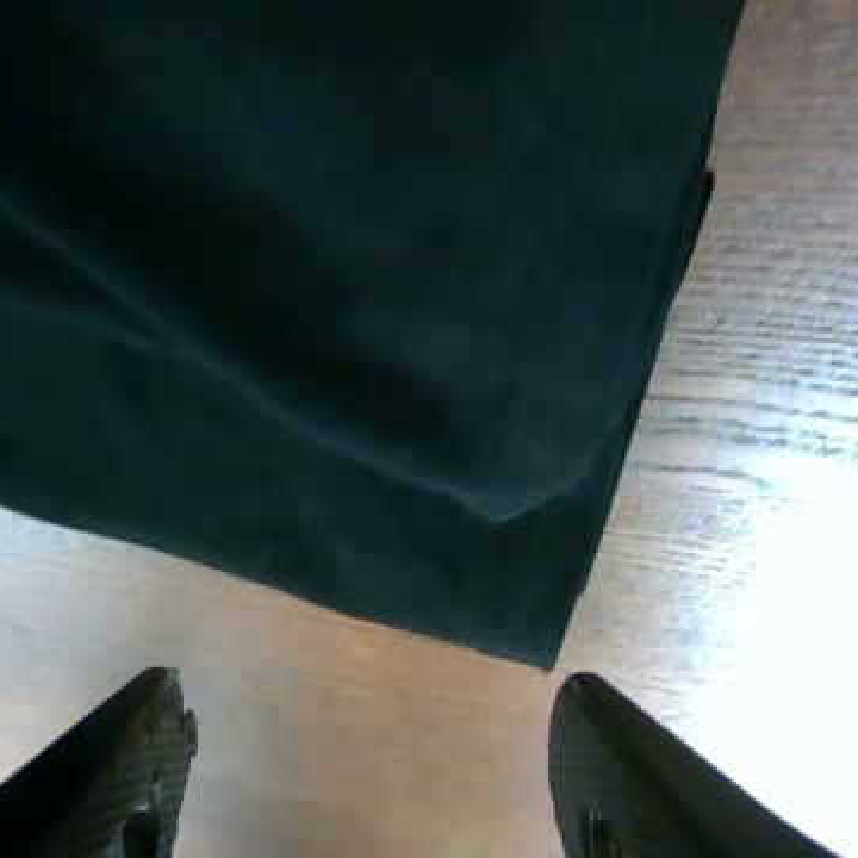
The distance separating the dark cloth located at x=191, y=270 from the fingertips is 5 in.
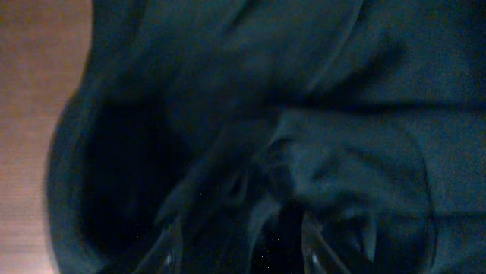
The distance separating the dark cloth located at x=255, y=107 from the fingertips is 3 in.
